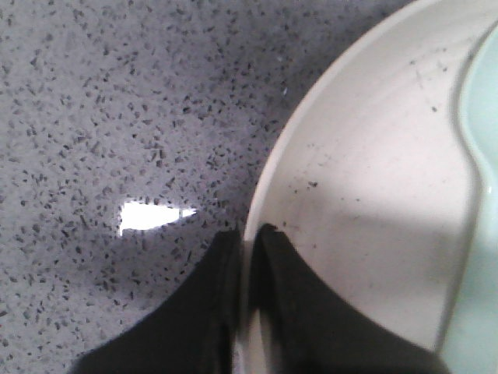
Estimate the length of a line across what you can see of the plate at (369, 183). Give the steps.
Real span ≈ 7.3 cm
Edge pixels: (288, 123), (478, 179)
Span in pixels = sqrt((478 - 288)^2 + (179 - 123)^2) = 198 px
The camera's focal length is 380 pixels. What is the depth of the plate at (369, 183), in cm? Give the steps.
Distance from the camera = focal length * real span / span in pixels = 380 * 7.3 / 198 = 14.0 cm
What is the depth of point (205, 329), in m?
0.067
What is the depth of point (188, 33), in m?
0.137
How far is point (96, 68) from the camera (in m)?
0.139
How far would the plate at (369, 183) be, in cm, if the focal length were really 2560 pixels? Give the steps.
Distance from the camera = focal length * real span / span in pixels = 2560 * 7.3 / 198 = 94.4 cm
